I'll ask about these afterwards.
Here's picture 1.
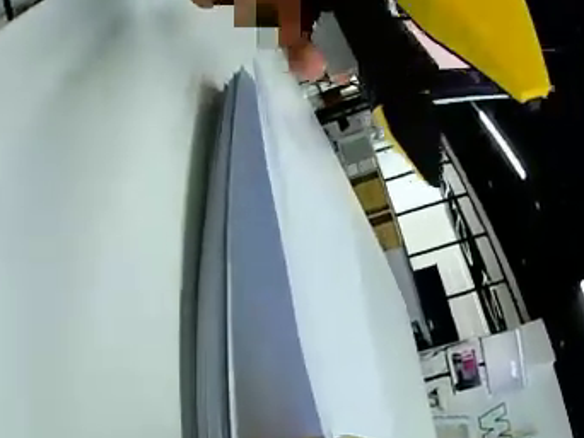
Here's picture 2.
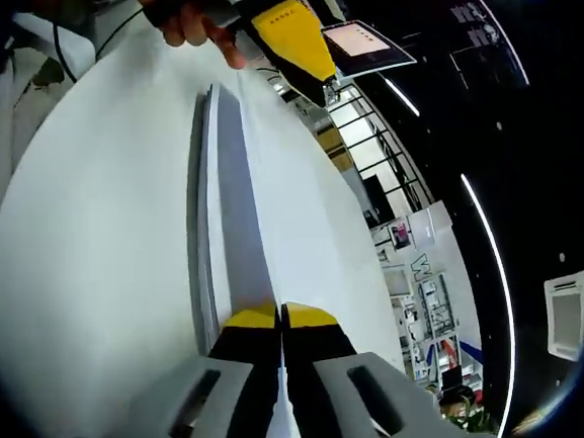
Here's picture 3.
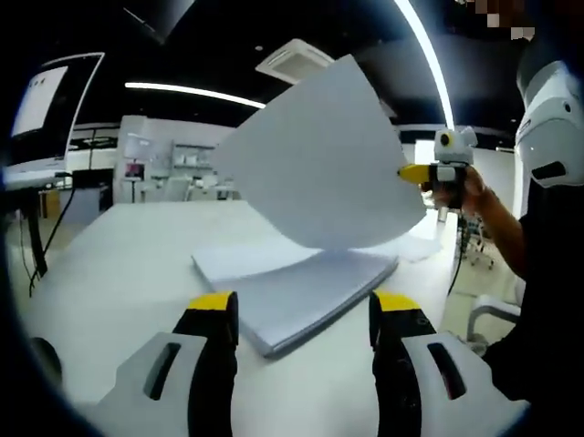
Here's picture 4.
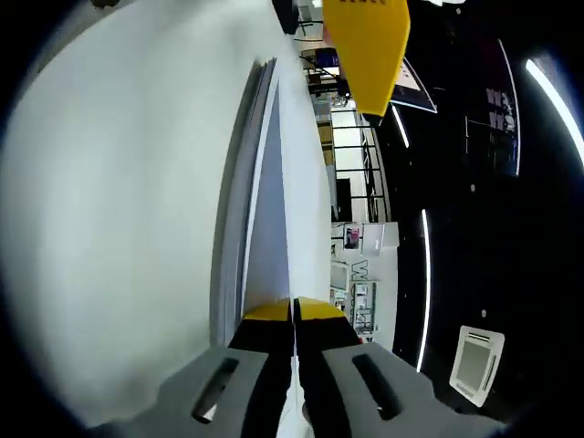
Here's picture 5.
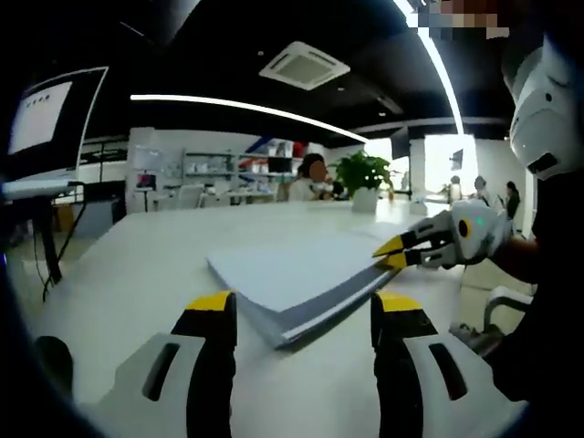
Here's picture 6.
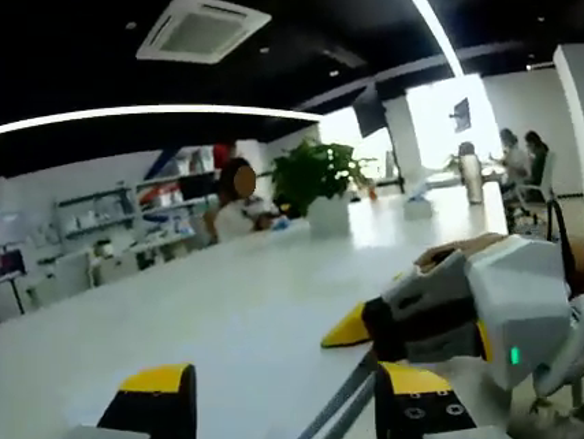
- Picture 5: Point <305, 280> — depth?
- The depth is 0.22 m.
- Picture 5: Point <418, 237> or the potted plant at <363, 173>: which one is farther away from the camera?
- It's the potted plant at <363, 173>.
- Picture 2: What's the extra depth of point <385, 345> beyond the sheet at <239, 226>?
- Point <385, 345> sits 0.37 m further back.
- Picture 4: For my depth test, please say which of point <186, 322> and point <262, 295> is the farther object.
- point <262, 295>
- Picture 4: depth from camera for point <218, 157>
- 0.10 m or so.
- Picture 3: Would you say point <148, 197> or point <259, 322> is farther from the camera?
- Point <148, 197>, I'd say.
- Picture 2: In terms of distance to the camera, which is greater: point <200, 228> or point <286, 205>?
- Point <286, 205> is the farther one.
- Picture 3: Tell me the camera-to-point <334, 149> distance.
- About 0.22 m.
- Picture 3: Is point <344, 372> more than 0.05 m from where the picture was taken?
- Yes
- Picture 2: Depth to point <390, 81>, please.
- The camera is 3.85 m from point <390, 81>.
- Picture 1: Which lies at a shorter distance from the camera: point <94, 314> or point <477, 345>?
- Point <94, 314>.
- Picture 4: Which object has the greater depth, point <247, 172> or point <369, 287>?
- The farther one is point <369, 287>.
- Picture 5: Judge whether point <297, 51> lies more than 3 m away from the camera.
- No
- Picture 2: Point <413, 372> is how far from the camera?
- The camera is 2.09 m from point <413, 372>.
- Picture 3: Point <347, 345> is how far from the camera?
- 0.14 m or so.
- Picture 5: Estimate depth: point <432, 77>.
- It's 2.15 m away.
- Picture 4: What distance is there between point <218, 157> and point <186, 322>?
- 0.08 m or so.
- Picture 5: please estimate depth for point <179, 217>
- Approximately 0.72 m.
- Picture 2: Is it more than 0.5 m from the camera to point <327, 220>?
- No
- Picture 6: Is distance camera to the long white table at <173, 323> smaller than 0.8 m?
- Yes
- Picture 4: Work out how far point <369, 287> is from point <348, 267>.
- Roughly 3.53 m in a straight line.
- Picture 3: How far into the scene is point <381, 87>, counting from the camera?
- Somewhere near 2.88 m.
